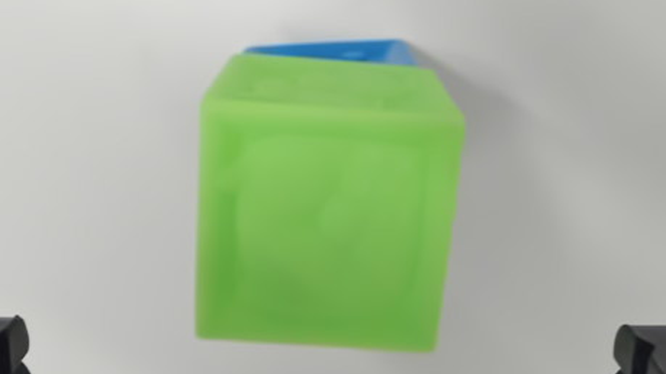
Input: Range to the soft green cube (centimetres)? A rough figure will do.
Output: 15
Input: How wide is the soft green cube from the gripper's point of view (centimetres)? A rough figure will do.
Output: 5
